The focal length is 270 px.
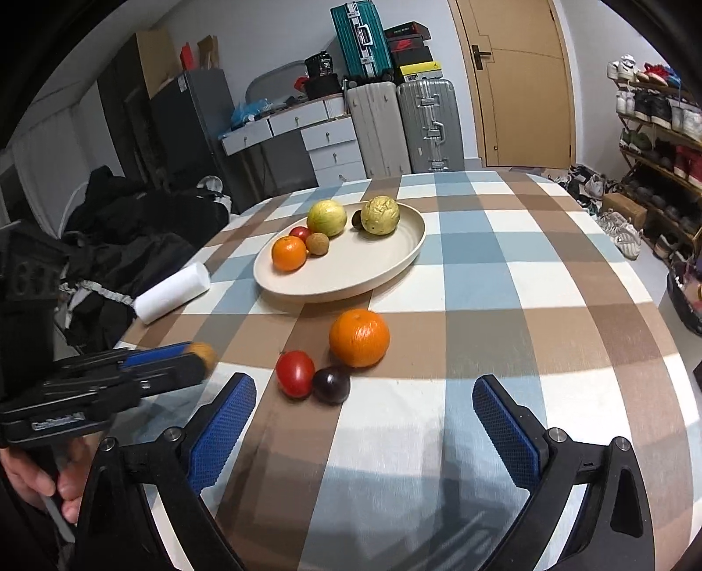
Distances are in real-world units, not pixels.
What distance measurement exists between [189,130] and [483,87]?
2259mm

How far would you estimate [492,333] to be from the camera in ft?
0.598

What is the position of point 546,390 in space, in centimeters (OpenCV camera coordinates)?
(11.7, 5.5, 13.7)

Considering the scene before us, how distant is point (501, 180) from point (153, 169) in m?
2.797

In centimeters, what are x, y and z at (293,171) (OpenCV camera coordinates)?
(-61.3, -115.4, 208.3)

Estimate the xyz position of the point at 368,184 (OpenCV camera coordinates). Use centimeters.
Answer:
(1.0, -24.2, 50.7)

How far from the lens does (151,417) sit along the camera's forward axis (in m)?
0.183

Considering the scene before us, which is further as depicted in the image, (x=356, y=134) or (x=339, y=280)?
(x=356, y=134)

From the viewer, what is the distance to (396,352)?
0.190 metres

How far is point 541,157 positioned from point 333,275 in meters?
2.421

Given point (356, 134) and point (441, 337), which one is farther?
point (356, 134)

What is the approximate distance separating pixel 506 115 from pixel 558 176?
0.638m

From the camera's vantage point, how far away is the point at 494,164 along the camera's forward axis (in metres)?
1.836

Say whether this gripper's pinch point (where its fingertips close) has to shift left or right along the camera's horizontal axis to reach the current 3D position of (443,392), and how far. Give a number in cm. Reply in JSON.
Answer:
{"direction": "right", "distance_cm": 4.9}

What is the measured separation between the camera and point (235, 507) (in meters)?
0.120

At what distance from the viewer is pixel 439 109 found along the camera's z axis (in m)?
1.237

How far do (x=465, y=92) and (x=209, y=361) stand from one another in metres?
2.285

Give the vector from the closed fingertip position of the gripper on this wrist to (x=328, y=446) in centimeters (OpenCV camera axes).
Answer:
(-2.3, 5.0, 1.8)

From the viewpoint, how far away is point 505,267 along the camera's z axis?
23.3 centimetres

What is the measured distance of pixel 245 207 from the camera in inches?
77.07

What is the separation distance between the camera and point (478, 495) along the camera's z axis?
0.346 feet

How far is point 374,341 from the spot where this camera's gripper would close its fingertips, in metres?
0.042

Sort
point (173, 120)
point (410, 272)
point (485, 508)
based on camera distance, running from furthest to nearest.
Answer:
point (173, 120) > point (410, 272) > point (485, 508)

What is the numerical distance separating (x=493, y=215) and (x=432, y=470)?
314 mm

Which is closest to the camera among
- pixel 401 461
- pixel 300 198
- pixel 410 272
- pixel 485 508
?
pixel 485 508

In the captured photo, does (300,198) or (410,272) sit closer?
(410,272)

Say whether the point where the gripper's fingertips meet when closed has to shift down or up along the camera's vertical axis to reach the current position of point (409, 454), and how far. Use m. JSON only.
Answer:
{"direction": "down", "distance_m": 0.048}
